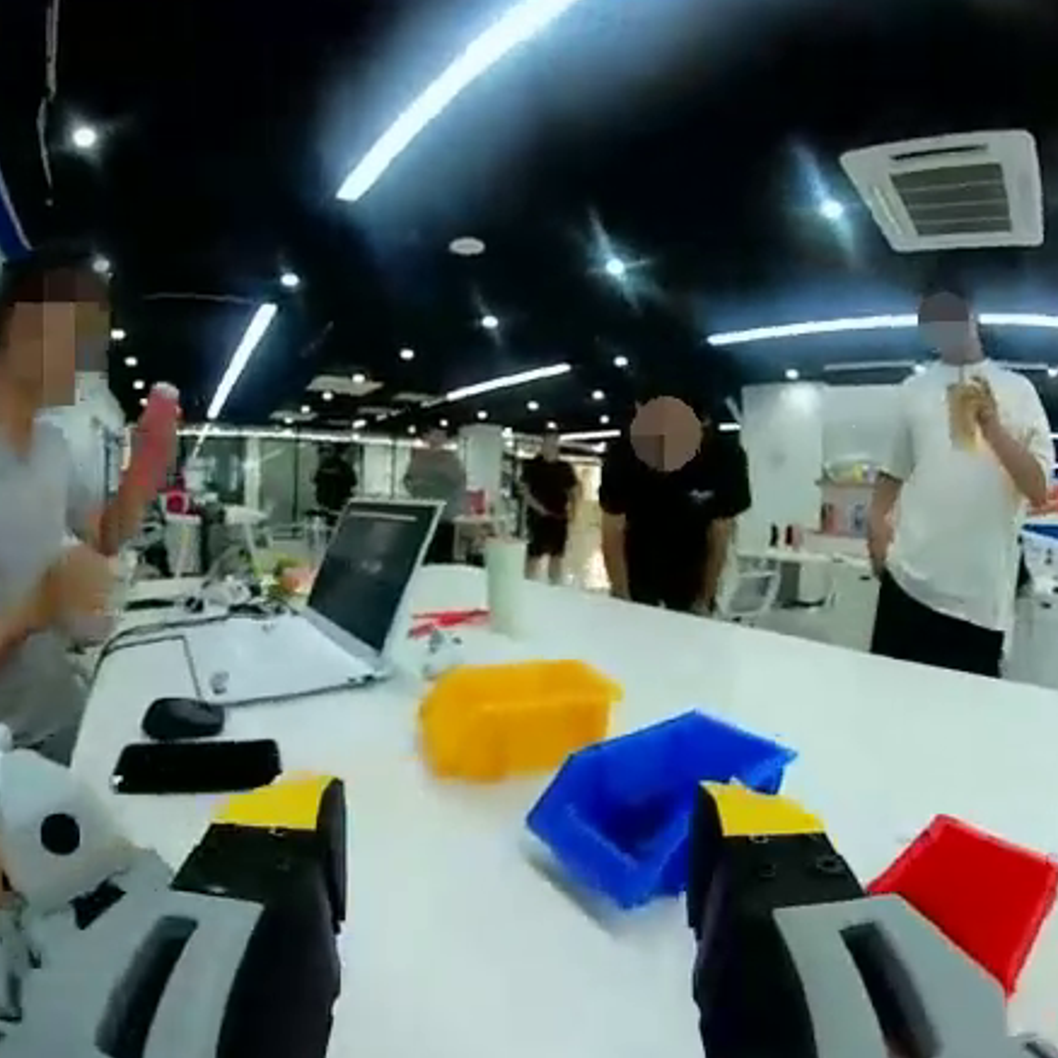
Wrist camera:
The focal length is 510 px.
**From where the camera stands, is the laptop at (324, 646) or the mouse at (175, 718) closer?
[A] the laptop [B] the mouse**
B

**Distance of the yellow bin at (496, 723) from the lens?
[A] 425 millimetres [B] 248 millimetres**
A

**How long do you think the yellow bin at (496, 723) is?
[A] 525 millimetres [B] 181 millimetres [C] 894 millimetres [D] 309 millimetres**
B

